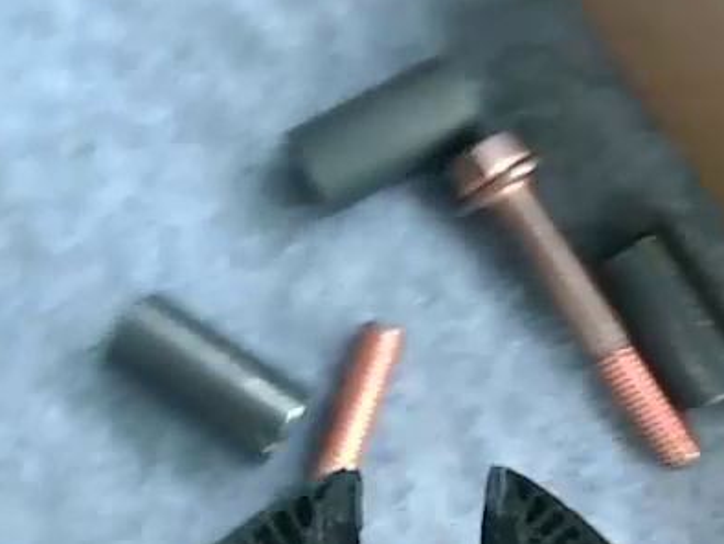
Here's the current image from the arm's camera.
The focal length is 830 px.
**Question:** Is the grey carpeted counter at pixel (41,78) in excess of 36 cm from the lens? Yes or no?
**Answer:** no

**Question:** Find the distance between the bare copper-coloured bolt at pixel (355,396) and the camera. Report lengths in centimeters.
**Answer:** 15.7 cm

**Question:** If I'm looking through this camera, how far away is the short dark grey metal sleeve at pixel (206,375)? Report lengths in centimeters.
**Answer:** 14.7 cm

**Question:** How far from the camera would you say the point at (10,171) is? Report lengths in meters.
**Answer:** 0.166 m

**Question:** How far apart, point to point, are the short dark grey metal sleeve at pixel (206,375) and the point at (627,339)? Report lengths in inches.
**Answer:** 3.2 in

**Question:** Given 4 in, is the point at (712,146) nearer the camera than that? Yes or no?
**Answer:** no

